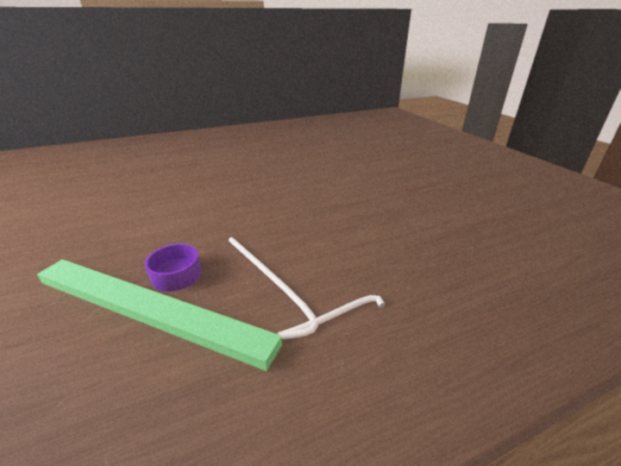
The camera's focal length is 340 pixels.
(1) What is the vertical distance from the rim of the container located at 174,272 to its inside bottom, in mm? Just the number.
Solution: 20
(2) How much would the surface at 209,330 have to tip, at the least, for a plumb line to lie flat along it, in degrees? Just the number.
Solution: 90
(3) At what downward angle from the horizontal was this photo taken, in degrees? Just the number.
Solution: 33
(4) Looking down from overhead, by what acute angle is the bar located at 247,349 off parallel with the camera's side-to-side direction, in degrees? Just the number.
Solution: 23
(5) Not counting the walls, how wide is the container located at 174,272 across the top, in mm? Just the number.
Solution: 53
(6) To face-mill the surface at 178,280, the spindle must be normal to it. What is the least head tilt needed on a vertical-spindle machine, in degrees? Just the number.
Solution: 87
